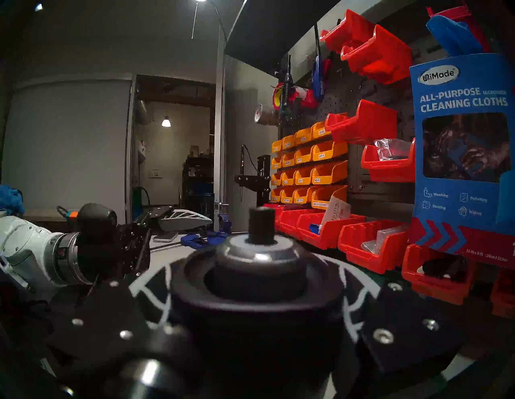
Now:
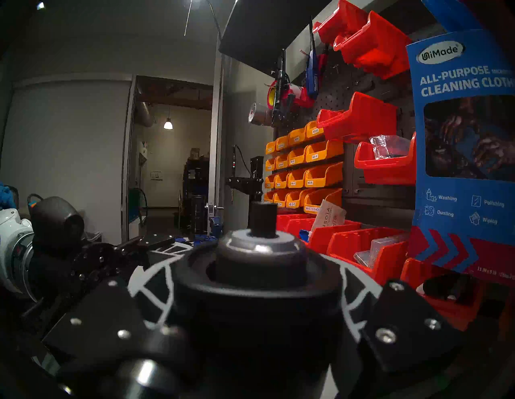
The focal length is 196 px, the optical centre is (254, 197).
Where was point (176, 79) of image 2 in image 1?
[176, 77]
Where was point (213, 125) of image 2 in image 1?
[217, 124]
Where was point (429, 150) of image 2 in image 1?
[426, 156]
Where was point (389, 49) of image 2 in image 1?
[392, 60]
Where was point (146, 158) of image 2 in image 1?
[145, 156]
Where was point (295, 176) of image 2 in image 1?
[302, 174]
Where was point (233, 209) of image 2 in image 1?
[236, 206]
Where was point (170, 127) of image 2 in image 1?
[168, 125]
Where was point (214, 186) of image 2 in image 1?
[219, 184]
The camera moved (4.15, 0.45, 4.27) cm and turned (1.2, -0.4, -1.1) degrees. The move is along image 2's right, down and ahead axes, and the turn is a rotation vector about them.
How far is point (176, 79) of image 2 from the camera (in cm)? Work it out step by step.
Match in image 1: (176, 77)
Lens distortion: too large to triangulate
Depth by eye ≈ 219.9 cm
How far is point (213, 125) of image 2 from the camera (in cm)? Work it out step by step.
Match in image 1: (217, 124)
Lens distortion: small
Corrected for the turn = (217, 124) rotated by (-1.2, 0.4, 1.1) degrees = (220, 128)
Parallax in x = 220 - 213 = 7 px, too small to triangulate
Depth by eye ≈ 141.8 cm
